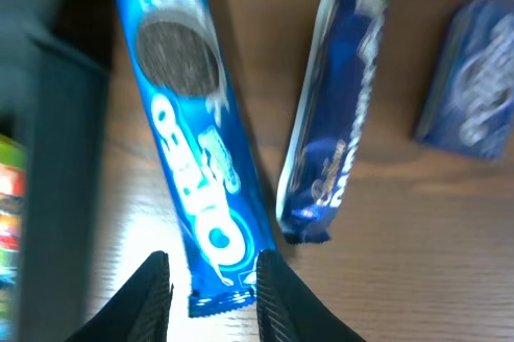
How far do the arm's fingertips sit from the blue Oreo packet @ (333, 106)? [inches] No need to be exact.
Approximately 4 inches.
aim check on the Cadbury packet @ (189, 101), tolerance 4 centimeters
yes
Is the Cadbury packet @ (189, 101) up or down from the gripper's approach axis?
Up.
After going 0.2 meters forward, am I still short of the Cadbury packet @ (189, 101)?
no
